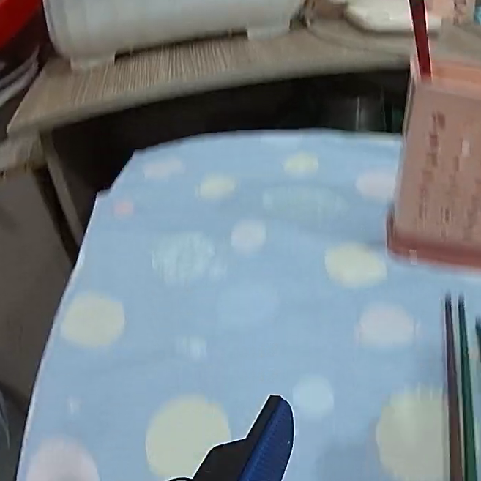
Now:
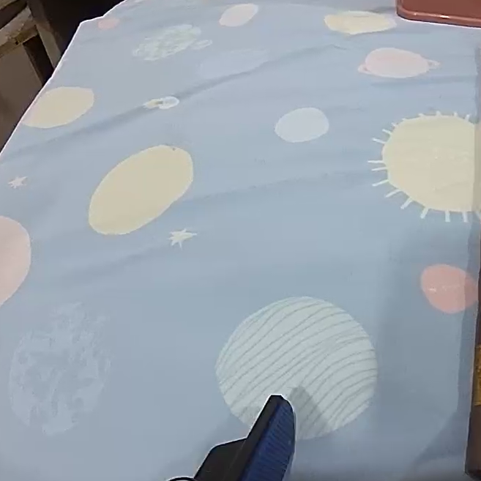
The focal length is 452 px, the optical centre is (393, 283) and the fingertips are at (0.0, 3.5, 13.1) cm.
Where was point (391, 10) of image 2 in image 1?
[381, 246]
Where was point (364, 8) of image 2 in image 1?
[359, 241]
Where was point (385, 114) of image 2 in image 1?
[377, 387]
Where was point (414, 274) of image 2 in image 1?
out of view
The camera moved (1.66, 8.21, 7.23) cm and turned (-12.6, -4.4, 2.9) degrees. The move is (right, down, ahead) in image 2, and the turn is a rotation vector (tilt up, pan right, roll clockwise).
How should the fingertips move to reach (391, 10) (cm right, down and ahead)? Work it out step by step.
In image 1: (381, 246)
Lens distortion: too large to triangulate
Estimated depth ≈ 27.1 cm
Right of the camera ≈ -0.1 cm
Down from the camera ≈ -18.9 cm
Offset = (right, down, depth) - fingertips = (-0.1, -18.9, 27.1) - (0.0, 3.5, 13.1) = (-0.1, -22.4, 14.0) cm
Would closing now pinch that exact spot? no
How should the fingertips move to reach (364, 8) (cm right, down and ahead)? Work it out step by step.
In image 1: (359, 241)
Lens distortion: too large to triangulate
Estimated depth ≈ 27.2 cm
Right of the camera ≈ -2.0 cm
Down from the camera ≈ -19.2 cm
Offset = (right, down, depth) - fingertips = (-2.0, -19.2, 27.2) - (0.0, 3.5, 13.1) = (-2.0, -22.7, 14.1) cm
Would closing now pinch that exact spot? no
